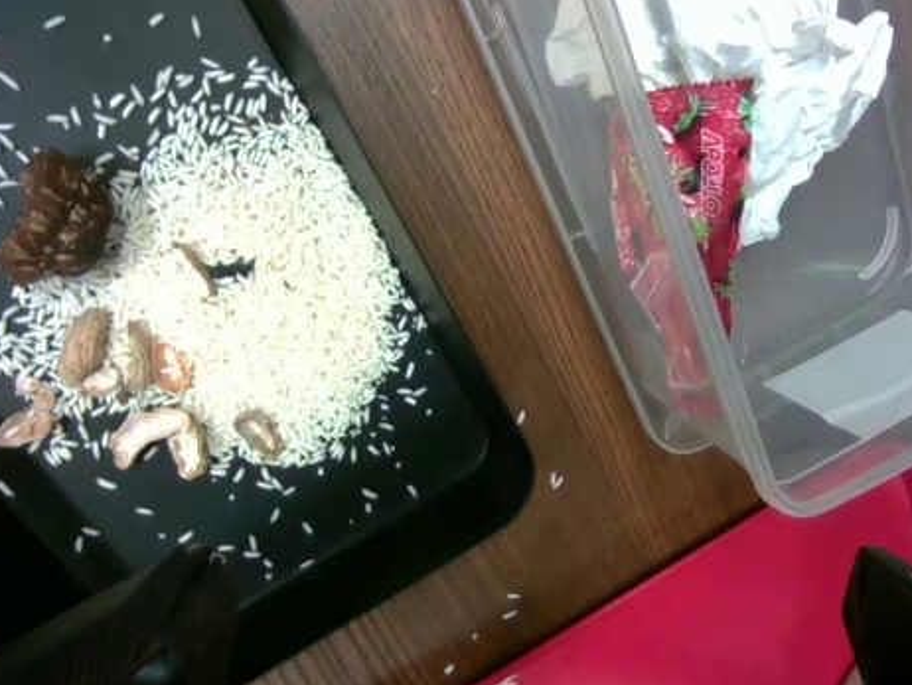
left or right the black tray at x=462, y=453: left
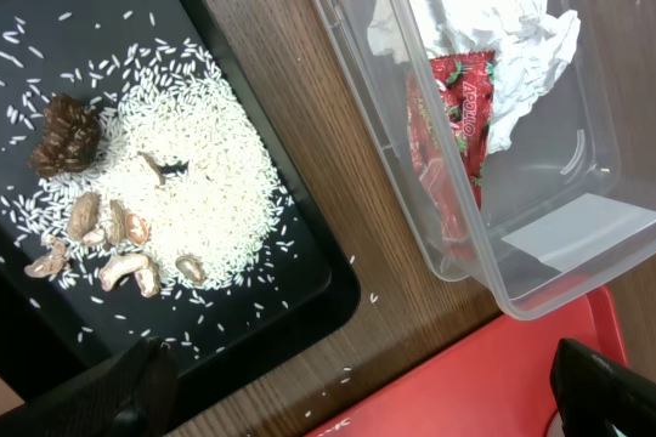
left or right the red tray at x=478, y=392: right
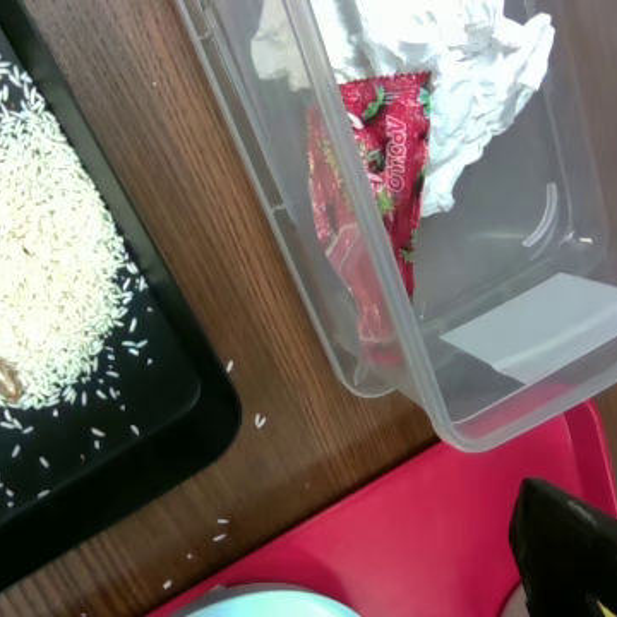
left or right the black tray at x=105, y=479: left
